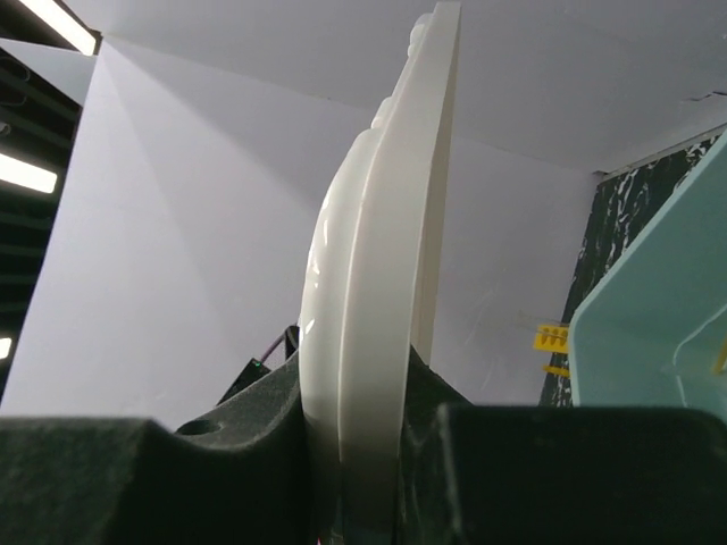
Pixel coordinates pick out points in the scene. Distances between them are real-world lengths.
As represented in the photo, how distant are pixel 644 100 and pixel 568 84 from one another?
0.095 m

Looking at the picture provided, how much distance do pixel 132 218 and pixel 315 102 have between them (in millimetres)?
399

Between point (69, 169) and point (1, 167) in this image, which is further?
point (1, 167)

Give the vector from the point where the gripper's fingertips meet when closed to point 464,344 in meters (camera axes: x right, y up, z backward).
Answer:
(0.190, -0.116, -0.764)

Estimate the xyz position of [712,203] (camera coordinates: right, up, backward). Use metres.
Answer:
(0.262, 0.052, -0.356)

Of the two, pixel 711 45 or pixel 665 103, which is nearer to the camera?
pixel 711 45

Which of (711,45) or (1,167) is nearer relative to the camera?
(711,45)

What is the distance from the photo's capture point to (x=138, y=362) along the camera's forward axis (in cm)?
91.7

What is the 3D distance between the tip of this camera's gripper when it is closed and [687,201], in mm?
332

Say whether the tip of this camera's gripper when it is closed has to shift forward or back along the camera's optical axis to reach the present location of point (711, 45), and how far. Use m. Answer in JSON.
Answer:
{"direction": "forward", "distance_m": 0.316}

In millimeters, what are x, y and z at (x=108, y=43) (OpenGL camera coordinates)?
(-471, 423, -925)

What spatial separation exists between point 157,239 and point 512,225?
0.660 metres

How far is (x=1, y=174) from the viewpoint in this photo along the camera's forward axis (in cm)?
233.7

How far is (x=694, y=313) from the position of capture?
43.3 centimetres

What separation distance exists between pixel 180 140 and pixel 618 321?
79.7 cm

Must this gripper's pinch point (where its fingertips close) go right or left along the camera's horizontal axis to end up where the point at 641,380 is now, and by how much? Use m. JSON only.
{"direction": "right", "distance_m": 0.261}

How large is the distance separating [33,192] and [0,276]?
0.472 m

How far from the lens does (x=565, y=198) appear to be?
0.914 metres

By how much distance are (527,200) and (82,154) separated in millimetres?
830

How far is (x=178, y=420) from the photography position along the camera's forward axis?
0.915 meters

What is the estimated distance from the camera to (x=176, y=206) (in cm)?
92.0

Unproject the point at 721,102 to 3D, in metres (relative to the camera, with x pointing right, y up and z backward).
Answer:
(0.412, 0.195, -0.546)

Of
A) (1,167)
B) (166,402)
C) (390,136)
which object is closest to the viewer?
(390,136)

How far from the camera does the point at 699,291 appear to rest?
1.357 ft

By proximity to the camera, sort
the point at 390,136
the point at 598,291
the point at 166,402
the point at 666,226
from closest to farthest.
the point at 390,136, the point at 666,226, the point at 598,291, the point at 166,402

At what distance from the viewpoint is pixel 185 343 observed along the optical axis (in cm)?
91.7

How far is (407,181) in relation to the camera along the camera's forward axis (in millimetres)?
88
